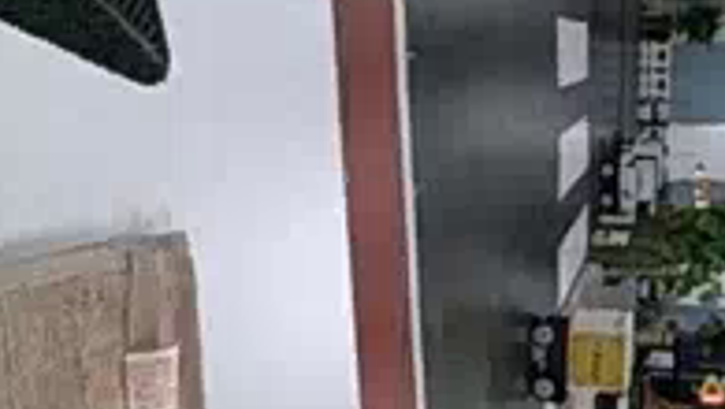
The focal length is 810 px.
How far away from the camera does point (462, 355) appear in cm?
397.1

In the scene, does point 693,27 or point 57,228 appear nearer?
point 57,228

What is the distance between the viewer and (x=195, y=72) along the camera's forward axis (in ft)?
1.30

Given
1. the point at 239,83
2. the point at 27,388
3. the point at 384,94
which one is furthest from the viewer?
the point at 384,94

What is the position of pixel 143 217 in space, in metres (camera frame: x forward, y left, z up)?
(0.360, 0.092, -0.006)

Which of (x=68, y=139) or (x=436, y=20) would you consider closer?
(x=68, y=139)

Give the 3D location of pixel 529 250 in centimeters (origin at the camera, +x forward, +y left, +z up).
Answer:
(546.3, -115.8, -32.1)

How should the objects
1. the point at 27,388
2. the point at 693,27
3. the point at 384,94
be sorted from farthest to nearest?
the point at 693,27 > the point at 384,94 > the point at 27,388

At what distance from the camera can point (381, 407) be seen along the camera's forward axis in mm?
2934

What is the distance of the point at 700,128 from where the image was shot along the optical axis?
14029 mm

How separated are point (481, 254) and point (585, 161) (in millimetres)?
4180

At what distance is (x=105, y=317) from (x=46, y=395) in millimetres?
37

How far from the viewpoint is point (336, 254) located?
54.3 centimetres

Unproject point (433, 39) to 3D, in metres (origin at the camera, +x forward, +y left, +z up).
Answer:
(3.434, -0.306, 0.690)

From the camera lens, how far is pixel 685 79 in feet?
46.17

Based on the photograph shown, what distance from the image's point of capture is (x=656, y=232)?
29.590ft

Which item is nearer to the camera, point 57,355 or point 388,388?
point 57,355

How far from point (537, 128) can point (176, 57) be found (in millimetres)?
5461

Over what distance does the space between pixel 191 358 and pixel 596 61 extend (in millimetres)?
8882

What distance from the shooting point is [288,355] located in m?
0.48

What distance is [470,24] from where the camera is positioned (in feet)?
12.99

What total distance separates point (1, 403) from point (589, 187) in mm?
8432

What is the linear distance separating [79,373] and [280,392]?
180mm
